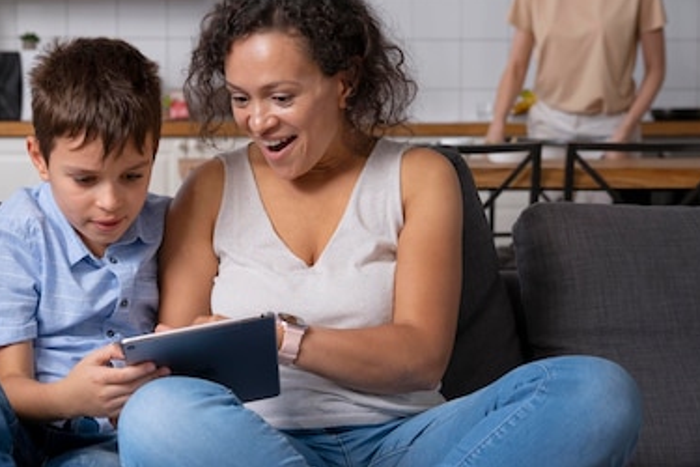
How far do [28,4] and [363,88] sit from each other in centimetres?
372

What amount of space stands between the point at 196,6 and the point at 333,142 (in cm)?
366

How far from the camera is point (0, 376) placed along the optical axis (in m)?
1.82

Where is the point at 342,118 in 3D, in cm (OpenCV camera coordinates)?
(-1, -17, 203)

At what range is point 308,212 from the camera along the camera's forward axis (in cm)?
201

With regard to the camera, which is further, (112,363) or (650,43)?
(650,43)

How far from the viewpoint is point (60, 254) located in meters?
1.90

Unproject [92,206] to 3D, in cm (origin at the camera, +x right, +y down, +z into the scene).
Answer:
(-34, -4, 183)

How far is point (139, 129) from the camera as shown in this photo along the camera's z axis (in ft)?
5.96

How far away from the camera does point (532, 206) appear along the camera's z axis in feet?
7.54

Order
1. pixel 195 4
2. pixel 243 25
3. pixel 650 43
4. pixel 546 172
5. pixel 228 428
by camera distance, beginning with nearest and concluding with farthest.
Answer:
1. pixel 228 428
2. pixel 243 25
3. pixel 546 172
4. pixel 650 43
5. pixel 195 4

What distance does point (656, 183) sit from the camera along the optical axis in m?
3.75

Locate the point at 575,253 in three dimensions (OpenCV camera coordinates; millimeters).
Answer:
(355, 31, 2236)

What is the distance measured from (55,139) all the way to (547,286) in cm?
83

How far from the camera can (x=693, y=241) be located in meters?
2.29

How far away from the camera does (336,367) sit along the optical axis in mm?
1806

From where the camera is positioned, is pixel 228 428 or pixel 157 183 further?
pixel 157 183

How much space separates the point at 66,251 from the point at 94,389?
269 mm

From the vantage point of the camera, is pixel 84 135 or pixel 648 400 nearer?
pixel 84 135

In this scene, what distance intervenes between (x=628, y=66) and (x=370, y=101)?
9.06 feet

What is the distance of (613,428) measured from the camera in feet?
5.58

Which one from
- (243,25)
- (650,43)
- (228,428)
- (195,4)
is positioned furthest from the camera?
(195,4)

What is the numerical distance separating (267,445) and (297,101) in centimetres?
51
